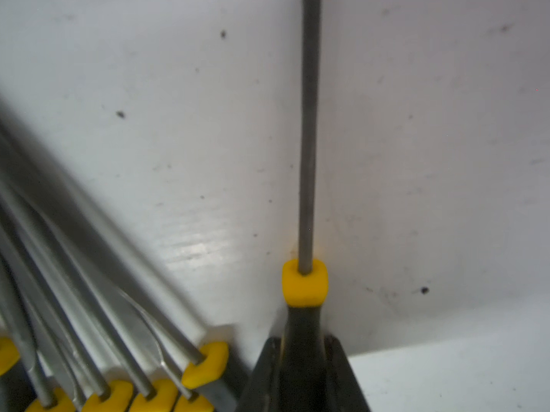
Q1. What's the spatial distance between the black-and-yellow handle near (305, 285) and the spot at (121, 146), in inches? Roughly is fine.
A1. Somewhere around 2 in.

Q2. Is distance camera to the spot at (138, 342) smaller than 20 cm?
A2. yes

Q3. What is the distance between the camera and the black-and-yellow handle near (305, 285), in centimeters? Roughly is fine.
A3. I'd say 7 cm.

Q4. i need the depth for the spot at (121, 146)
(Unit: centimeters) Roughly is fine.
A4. Around 6 cm.

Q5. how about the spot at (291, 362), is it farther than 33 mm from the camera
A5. yes

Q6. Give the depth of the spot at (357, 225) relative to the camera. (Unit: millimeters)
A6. 68 mm or so.

